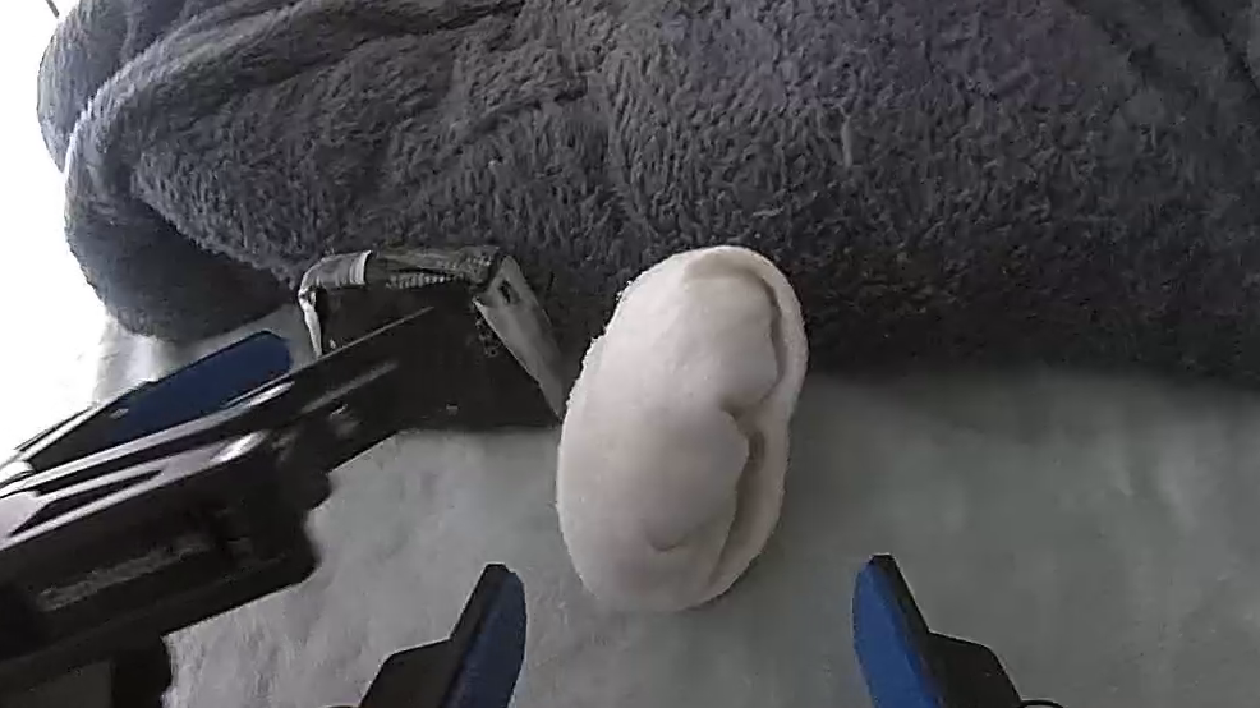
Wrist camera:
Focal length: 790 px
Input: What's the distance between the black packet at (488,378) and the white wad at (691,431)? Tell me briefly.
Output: Best guess: 9.0 centimetres.
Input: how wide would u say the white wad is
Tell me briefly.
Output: 4.2 centimetres, roughly.
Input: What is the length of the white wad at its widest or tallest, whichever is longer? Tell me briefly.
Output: I'd put the white wad at 7.1 centimetres.
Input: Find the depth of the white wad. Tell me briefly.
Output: 13.5 centimetres, roughly.
